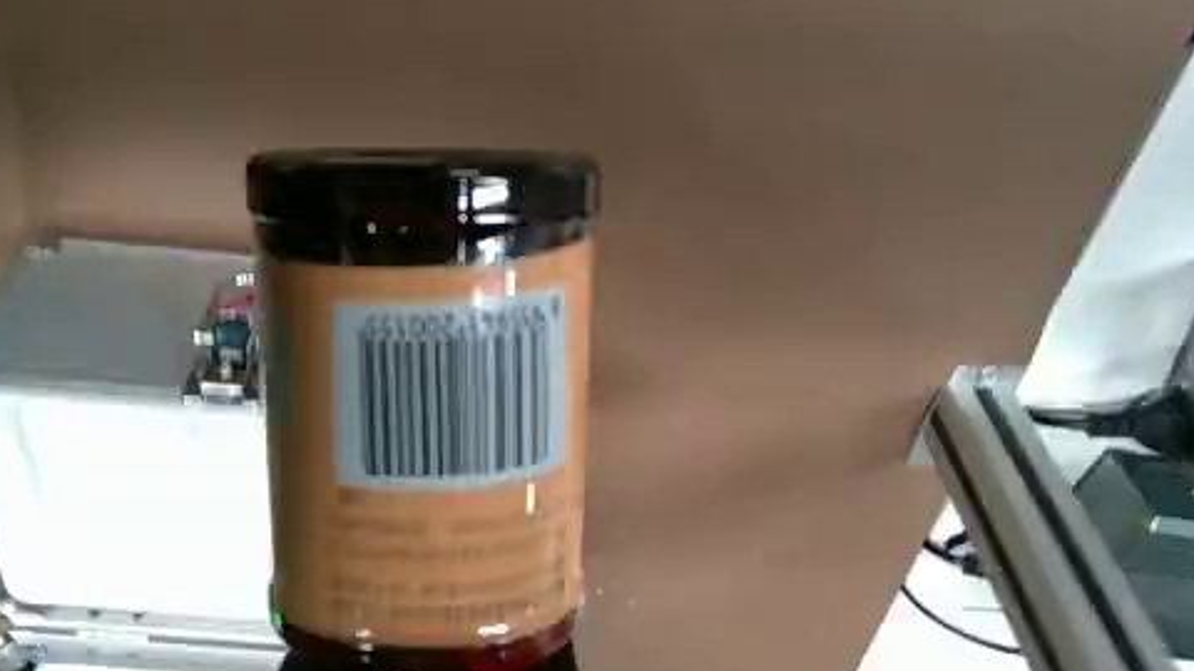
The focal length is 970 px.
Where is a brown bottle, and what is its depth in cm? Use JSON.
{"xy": [421, 277], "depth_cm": 10.7}
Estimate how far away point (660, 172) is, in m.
0.446
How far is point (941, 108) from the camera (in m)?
0.424
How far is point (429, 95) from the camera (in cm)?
42.4
